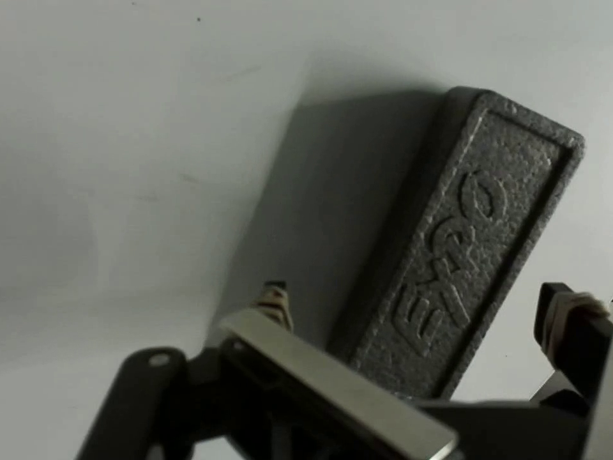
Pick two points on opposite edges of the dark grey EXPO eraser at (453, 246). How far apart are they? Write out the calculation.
True size ≈ 5.5 cm
Edge pixels: (387, 214), (516, 278)
Size in pixels = √((516 − 387)² + (278 − 214)²) = 144 px
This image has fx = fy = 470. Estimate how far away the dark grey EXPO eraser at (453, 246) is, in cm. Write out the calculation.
Depth = focal length × true size ÷ size in pixels = 470 × 5.5 ÷ 144 = 18.0 cm
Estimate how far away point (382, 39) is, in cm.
17.5
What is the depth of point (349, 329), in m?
0.189
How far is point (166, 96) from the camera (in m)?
0.167
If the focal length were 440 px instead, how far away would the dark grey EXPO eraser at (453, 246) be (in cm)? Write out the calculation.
Depth = focal length × true size ÷ size in pixels = 440 × 5.5 ÷ 144 = 16.8 cm
